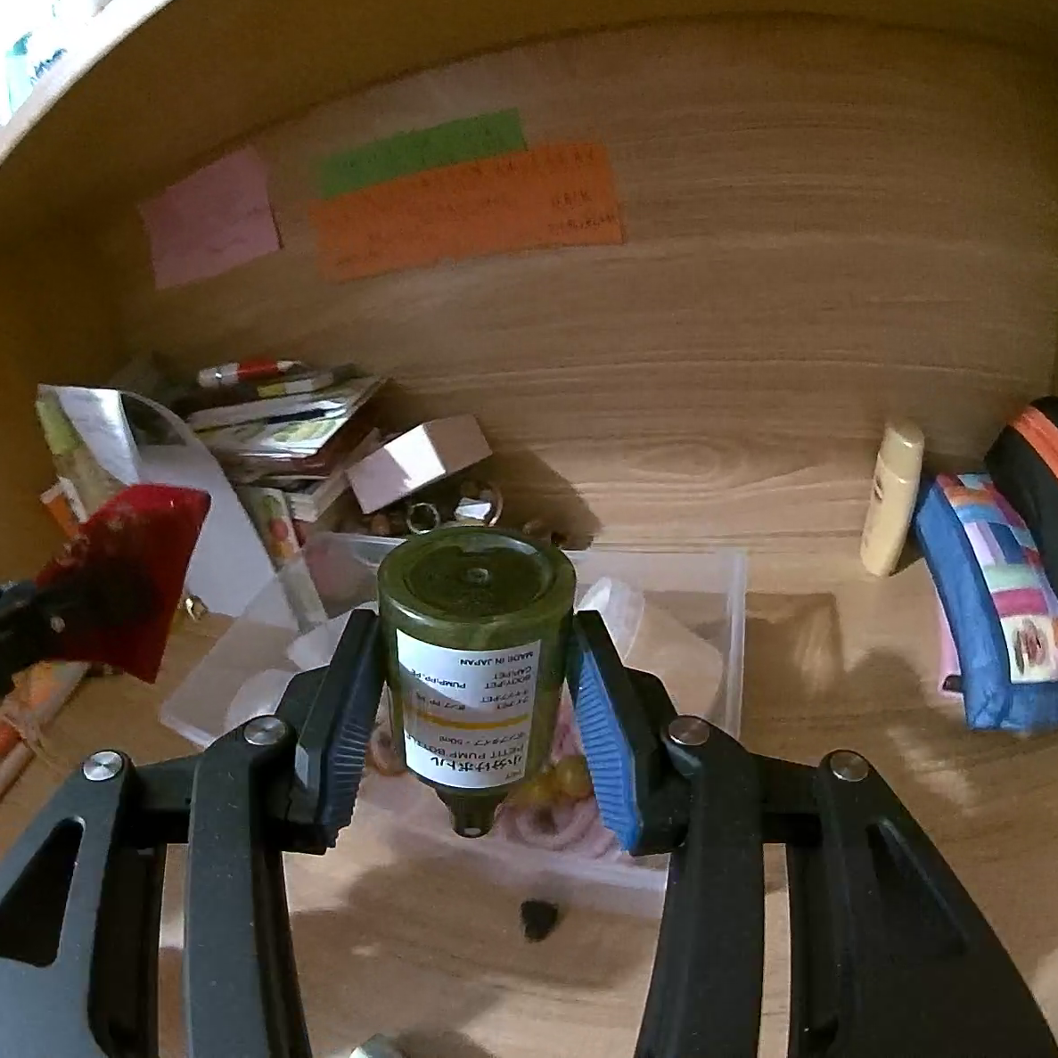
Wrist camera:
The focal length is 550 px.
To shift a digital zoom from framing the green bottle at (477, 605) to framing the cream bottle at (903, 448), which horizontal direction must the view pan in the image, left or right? right
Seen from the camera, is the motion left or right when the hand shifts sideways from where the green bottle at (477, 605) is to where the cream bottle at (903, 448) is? right
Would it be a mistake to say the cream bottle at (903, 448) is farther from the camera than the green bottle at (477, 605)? no
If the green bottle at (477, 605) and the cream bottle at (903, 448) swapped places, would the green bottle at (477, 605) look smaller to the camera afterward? yes
